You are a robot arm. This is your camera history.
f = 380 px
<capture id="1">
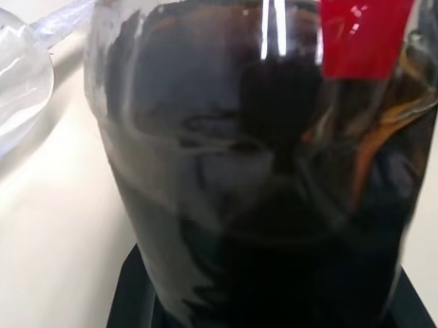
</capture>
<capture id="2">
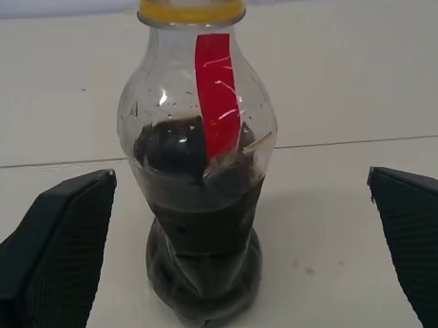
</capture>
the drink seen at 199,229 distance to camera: 13.8 cm
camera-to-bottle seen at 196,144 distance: 11.9 cm
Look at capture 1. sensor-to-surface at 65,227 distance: 15.6 cm
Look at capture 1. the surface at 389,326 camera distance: 6.4 cm
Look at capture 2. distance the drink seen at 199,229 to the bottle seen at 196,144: 3.5 cm
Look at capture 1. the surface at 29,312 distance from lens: 13.3 cm
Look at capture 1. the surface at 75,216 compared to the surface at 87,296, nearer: The surface at 87,296
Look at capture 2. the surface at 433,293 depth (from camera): 7.7 cm
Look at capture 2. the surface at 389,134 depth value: 29.5 cm
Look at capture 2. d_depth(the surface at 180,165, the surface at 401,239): 3.2 cm
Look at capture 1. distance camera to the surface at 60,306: 13.5 cm
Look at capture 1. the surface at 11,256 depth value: 14.6 cm
